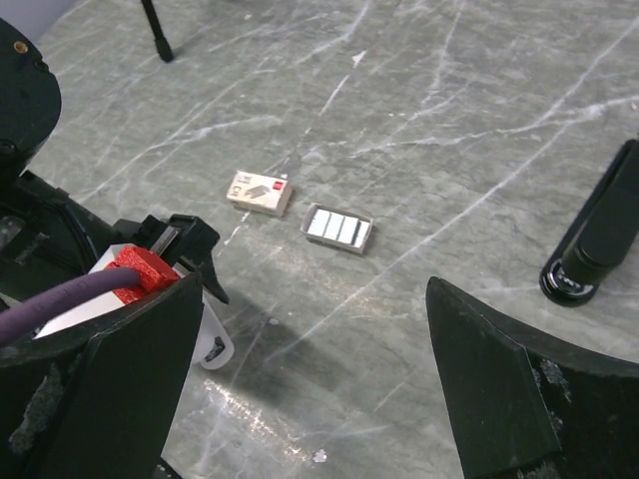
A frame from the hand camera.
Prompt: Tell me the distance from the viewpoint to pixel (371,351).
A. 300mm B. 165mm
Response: A. 300mm

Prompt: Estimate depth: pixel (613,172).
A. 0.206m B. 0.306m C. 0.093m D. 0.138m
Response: B. 0.306m

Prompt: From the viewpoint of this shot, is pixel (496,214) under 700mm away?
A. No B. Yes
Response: B. Yes

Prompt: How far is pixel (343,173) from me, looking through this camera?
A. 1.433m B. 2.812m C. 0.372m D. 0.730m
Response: C. 0.372m

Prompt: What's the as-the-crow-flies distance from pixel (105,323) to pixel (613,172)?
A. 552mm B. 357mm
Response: B. 357mm

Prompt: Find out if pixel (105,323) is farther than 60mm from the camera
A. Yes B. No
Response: A. Yes

